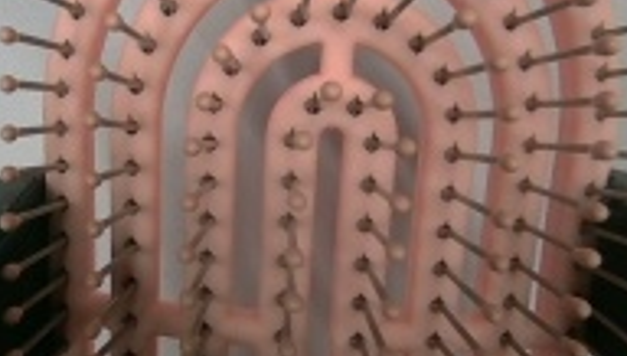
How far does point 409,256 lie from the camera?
0.277ft

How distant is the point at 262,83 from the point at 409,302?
3.1cm

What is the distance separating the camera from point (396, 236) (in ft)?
0.280

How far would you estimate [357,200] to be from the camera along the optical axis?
82 mm

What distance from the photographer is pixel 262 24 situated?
0.081m

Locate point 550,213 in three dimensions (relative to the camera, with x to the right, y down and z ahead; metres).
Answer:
(0.027, 0.004, 0.083)

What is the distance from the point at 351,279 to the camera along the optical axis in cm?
8.4

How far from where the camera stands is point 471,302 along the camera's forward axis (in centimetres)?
8.5

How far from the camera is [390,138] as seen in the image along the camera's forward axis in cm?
8.1

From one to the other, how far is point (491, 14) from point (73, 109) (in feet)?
0.155

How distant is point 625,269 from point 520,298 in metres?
0.012

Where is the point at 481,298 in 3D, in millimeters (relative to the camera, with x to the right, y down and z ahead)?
(19, 14, 83)

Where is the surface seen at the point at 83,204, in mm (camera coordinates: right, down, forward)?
(-27, 3, 81)

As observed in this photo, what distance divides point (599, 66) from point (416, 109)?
0.065 feet

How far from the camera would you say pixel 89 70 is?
0.255 ft

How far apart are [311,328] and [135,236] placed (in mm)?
24

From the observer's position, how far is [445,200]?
8.3cm

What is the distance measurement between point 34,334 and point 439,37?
0.186 feet
